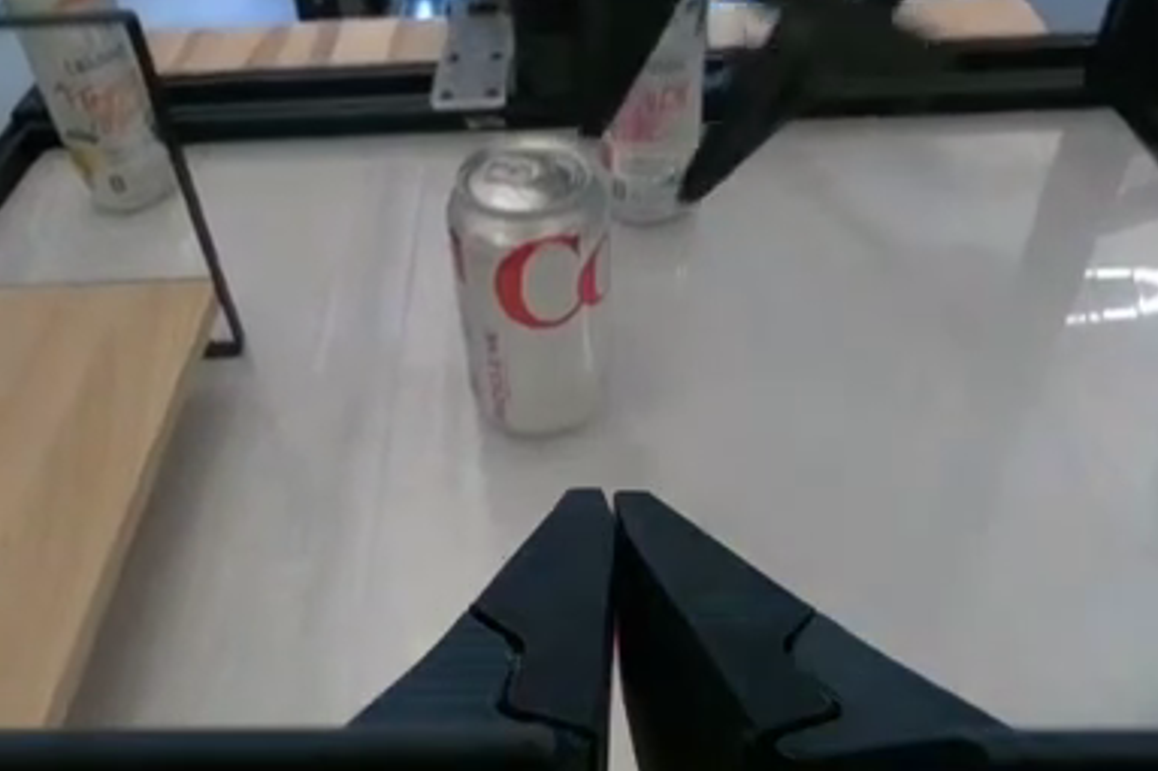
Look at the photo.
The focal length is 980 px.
> Teleop here, how wide is the silver beverage can seen at <527, 219> so I can set the jaws, in mm? Digits only.
60
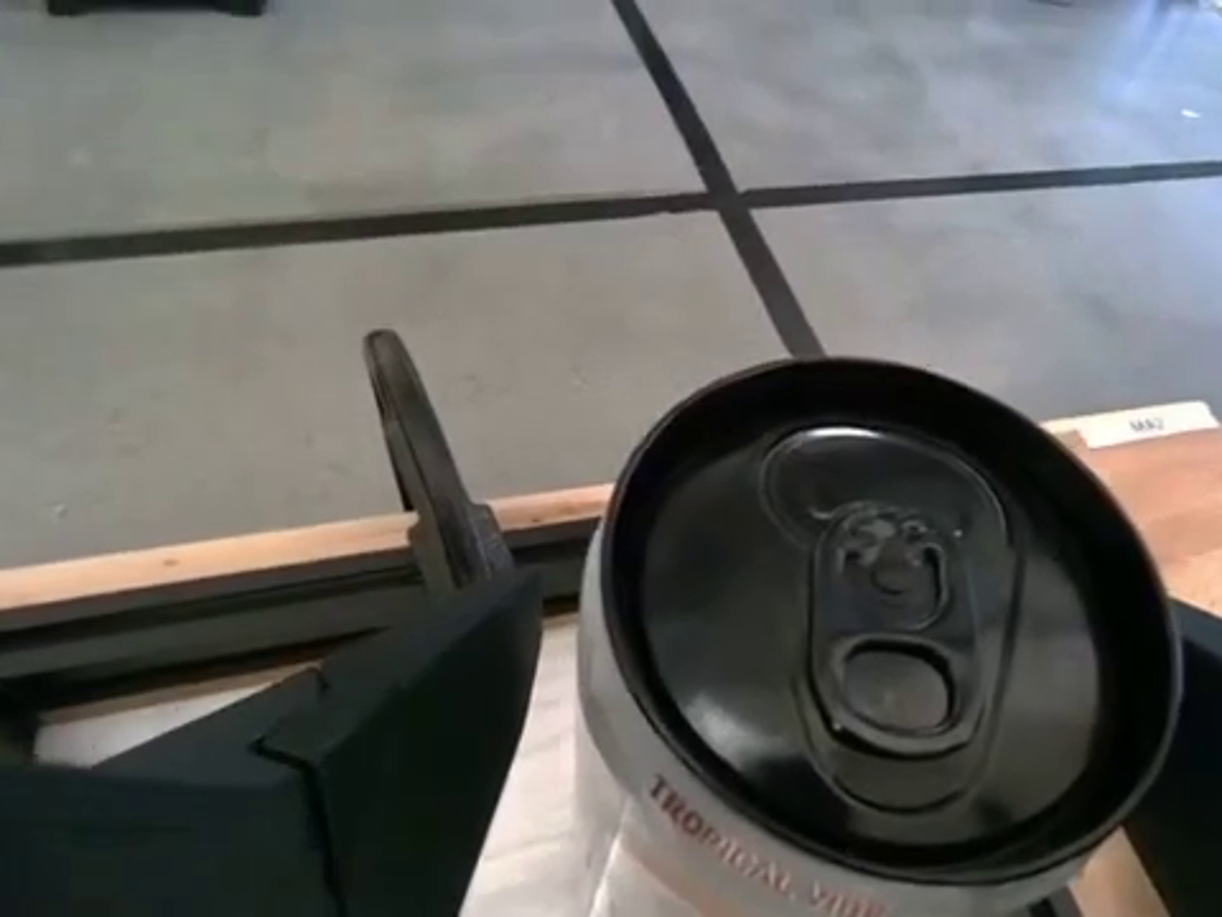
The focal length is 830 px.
> Teleop here, how wide is the black lid seen at <894, 638> so I can set the jaws, in mm? Digits only.
54
